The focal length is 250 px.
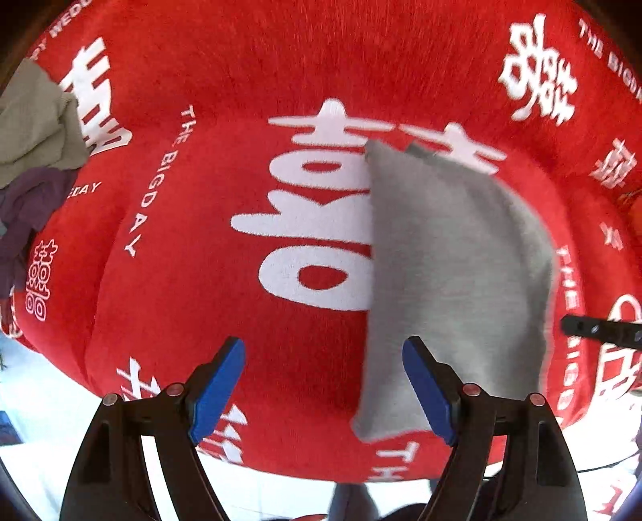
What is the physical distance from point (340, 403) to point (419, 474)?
0.479ft

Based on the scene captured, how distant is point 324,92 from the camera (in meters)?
0.29

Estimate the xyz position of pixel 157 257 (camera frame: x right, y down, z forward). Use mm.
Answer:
(-203, -18, 255)

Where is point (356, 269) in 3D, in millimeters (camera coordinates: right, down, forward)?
(32, -2, 234)

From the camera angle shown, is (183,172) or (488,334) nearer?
(488,334)

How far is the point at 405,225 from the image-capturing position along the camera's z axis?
188 mm

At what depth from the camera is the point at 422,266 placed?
172 millimetres

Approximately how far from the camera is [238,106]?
12.46 inches

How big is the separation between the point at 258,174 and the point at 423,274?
0.22 m

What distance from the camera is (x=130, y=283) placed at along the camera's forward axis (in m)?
0.25

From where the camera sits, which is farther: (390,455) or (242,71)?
(242,71)

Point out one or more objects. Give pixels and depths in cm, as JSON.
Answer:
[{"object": "garment", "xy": [454, 273], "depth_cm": 17.1}]

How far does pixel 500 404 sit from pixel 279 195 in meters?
0.27

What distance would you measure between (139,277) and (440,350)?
334 millimetres

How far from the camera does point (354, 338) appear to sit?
21.7 centimetres

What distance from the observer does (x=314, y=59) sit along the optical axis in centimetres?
24.0

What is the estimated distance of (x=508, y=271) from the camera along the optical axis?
0.17 meters

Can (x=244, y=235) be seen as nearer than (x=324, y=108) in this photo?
Yes
